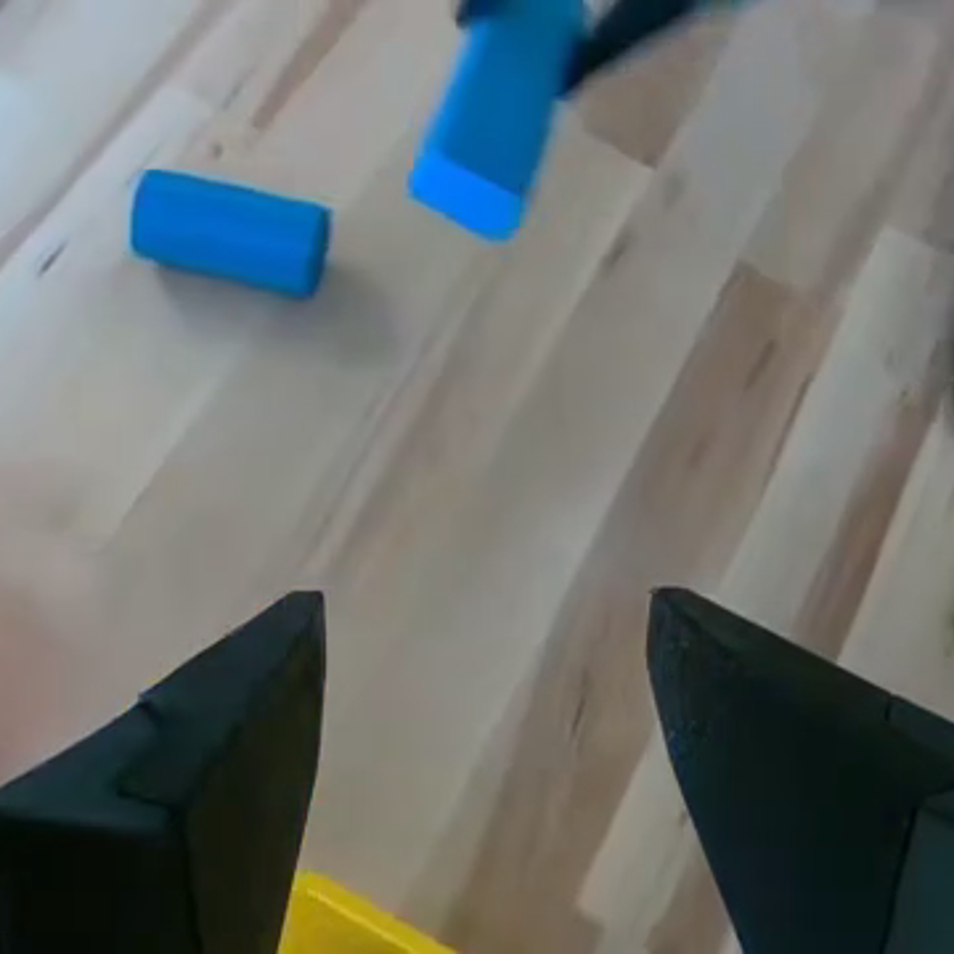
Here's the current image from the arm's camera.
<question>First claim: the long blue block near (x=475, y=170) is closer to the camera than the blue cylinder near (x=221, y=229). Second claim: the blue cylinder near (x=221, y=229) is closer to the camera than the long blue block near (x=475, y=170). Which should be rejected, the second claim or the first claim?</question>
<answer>the second claim</answer>
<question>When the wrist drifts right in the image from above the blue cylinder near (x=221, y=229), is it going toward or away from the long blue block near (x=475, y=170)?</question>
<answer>toward</answer>
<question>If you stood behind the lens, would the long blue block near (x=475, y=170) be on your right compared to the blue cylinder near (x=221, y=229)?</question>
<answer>yes</answer>
